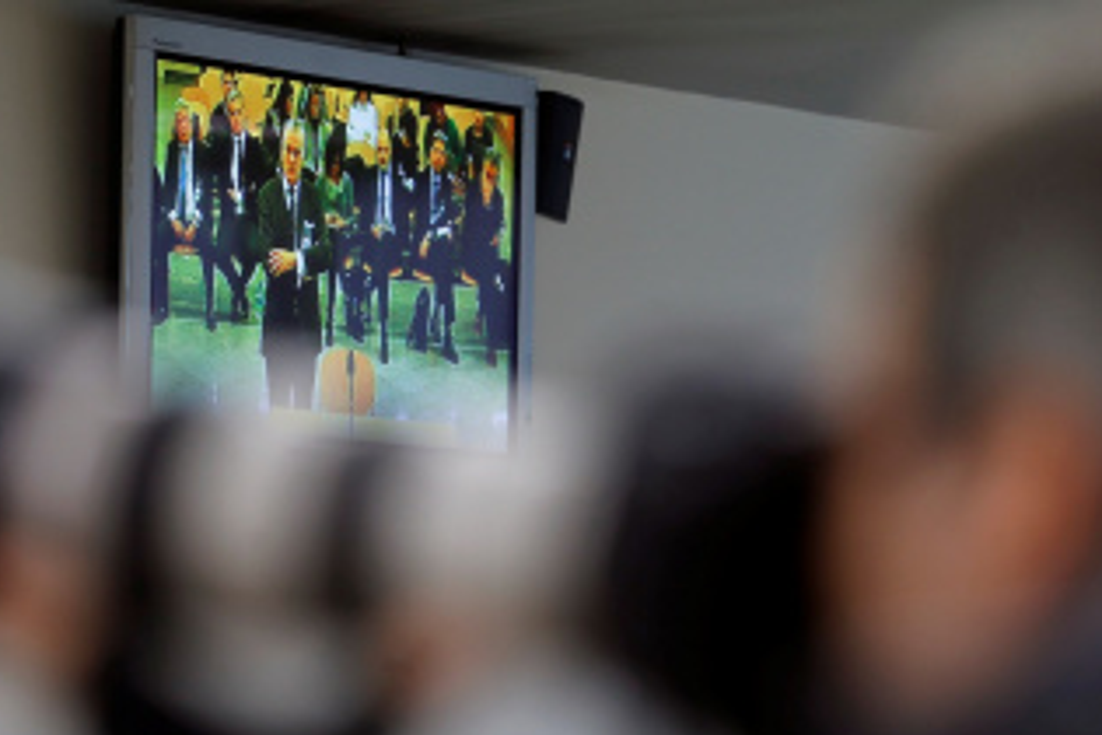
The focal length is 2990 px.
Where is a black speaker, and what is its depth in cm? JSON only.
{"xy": [554, 152], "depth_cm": 497.6}
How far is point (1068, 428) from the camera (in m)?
1.987
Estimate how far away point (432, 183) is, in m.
4.772
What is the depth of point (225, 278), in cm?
464.7
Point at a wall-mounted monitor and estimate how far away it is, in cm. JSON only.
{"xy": [327, 232], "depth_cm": 460.9}
